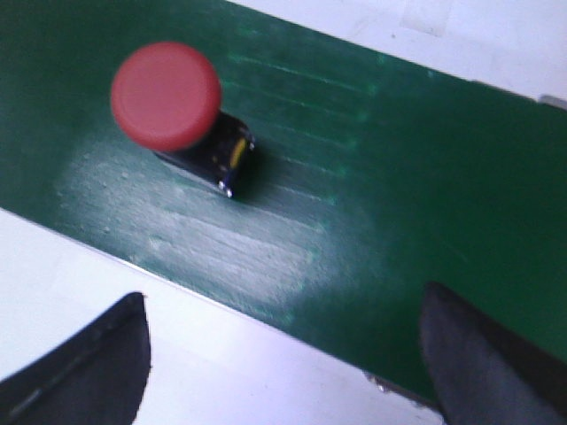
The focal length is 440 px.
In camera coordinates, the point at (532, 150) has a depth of 0.210 m.
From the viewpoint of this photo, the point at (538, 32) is 0.297 m away.
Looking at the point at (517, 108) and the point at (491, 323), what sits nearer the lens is the point at (491, 323).
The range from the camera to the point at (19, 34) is 0.244 m.
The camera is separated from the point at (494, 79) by 0.291 m.
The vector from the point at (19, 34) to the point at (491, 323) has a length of 0.271 m.
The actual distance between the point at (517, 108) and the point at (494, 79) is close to 0.088 m.
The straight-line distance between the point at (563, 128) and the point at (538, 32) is 0.123 m.
